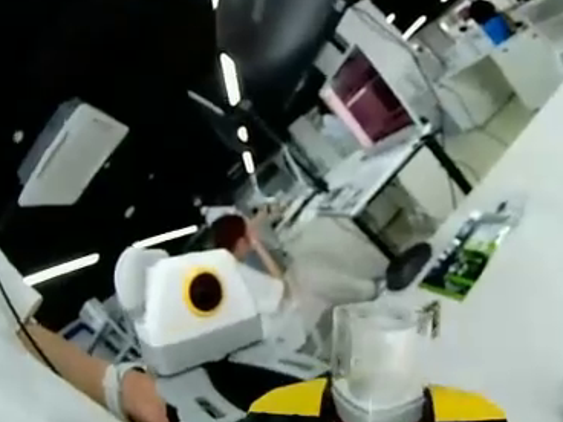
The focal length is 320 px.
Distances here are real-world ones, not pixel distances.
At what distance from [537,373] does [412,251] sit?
0.328 meters

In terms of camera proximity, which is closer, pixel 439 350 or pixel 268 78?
pixel 439 350

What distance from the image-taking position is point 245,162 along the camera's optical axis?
456.3 cm

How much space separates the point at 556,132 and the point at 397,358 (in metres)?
0.589

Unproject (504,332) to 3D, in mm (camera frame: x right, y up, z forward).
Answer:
(206, -117, 239)

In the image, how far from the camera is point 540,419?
0.141 m

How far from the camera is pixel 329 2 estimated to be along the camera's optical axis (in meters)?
0.489

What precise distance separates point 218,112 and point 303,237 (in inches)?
32.66

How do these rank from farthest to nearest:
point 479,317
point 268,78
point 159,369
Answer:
point 268,78
point 479,317
point 159,369

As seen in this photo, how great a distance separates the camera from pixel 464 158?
105.26 inches

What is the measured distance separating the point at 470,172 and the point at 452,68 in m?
1.307

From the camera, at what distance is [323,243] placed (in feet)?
5.722

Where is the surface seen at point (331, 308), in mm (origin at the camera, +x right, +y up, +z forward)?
(232, -475, 1526)

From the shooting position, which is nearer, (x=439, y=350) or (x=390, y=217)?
(x=439, y=350)

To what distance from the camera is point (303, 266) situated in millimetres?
1691

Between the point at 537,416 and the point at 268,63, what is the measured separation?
3.094 ft

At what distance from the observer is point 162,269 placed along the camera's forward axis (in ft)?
0.563

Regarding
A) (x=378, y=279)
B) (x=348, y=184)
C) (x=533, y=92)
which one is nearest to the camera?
(x=348, y=184)

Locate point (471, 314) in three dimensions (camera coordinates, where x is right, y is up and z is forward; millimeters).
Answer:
(205, -115, 299)

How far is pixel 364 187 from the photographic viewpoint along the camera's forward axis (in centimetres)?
66.6

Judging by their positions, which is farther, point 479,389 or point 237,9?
point 237,9

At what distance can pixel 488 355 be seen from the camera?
235 mm

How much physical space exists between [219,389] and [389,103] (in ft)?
2.109
